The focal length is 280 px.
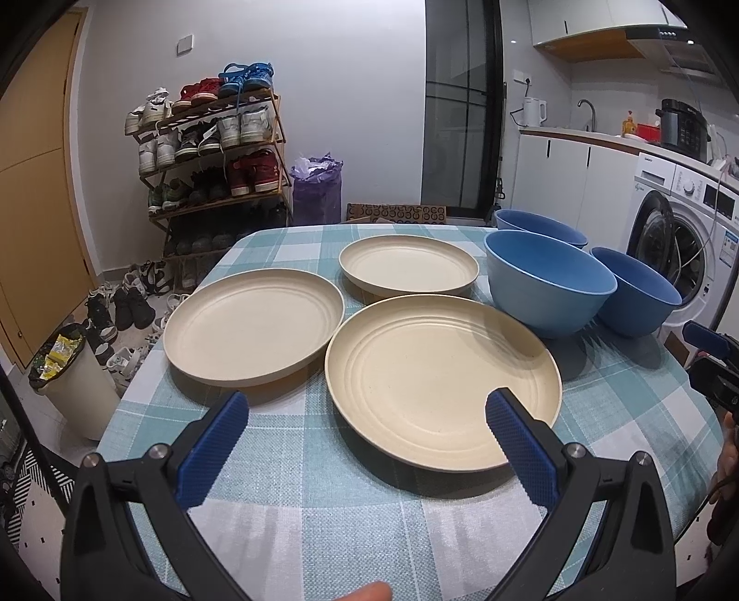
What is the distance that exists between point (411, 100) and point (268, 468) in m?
1.396

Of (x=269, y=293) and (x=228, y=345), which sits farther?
(x=269, y=293)

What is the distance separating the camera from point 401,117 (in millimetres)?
1085

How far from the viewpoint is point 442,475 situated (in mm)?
157

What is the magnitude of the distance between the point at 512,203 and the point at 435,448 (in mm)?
2284

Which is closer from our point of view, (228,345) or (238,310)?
(228,345)

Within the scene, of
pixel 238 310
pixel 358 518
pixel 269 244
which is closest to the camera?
pixel 358 518

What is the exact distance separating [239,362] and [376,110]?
4.109 feet

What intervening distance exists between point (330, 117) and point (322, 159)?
0.218 meters

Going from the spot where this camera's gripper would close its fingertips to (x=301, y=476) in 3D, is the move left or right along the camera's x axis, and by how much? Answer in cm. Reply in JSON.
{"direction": "left", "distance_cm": 4.3}

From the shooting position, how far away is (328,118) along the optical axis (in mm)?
1060

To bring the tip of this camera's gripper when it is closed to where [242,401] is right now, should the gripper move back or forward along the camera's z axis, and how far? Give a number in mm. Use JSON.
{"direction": "back", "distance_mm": 30}

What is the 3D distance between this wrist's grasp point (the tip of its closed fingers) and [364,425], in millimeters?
65

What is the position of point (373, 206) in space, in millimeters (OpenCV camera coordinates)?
(30, -466, 1273)

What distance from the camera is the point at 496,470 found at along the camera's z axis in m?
0.156

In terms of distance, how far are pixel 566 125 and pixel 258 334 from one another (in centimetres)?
263.5

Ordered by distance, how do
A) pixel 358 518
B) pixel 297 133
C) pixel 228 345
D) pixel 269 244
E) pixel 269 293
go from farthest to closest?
1. pixel 297 133
2. pixel 269 244
3. pixel 269 293
4. pixel 228 345
5. pixel 358 518

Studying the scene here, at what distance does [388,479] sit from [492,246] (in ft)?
0.885

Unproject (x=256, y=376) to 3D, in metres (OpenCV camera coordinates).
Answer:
(-0.083, 0.052, 0.198)

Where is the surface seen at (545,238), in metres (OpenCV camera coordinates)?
(0.241, -0.092, 0.322)

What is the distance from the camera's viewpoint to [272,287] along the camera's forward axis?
0.348 meters

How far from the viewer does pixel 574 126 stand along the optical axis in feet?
4.881

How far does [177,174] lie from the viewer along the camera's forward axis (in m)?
1.015

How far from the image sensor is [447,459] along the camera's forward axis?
156 millimetres

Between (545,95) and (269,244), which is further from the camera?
(545,95)

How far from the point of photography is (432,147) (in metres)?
1.748

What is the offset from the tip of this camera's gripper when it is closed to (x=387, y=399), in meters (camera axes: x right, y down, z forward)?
(0.016, 0.035, 0.077)
